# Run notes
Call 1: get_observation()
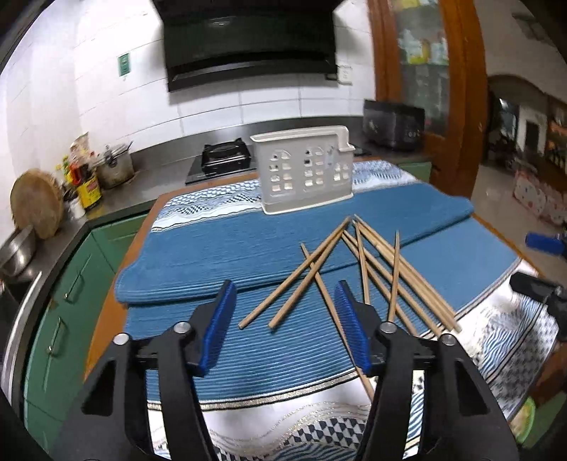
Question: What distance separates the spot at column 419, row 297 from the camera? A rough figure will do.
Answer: About 23 cm from the camera.

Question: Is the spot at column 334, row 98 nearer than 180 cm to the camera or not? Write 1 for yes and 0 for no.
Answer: 1

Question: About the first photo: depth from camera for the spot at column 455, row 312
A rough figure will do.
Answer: It's 20 cm away.

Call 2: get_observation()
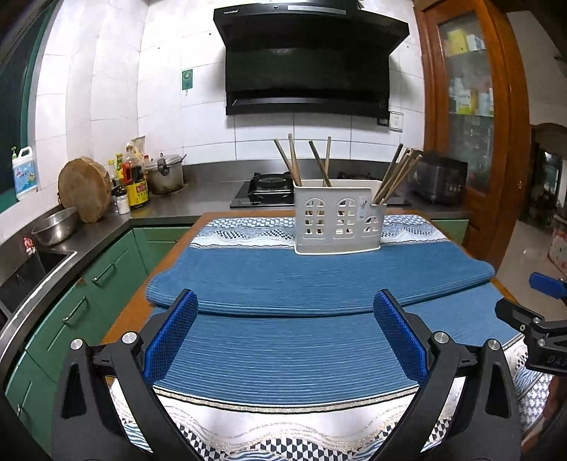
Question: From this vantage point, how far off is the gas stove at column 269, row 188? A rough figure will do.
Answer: Around 95 cm.

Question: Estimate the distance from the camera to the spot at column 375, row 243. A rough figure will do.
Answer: Approximately 45 cm.

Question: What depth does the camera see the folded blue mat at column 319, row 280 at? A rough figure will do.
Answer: Its depth is about 37 cm.

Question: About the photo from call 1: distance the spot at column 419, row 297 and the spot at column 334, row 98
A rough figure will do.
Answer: My estimate is 123 cm.

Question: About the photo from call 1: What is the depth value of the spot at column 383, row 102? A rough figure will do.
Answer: About 79 cm from the camera.

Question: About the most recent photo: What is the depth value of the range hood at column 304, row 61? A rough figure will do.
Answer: 87 cm, roughly.

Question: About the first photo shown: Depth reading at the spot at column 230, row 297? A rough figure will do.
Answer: I'd say 10 cm.

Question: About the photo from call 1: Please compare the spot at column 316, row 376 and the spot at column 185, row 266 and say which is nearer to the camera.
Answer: Should be the spot at column 316, row 376.

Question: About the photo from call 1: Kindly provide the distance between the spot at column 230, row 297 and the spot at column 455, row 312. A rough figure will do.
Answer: Around 27 cm, point to point.

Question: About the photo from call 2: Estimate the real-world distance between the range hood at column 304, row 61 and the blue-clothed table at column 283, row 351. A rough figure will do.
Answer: Roughly 119 cm.

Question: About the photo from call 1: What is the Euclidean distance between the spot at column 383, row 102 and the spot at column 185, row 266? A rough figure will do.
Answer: Approximately 99 cm.

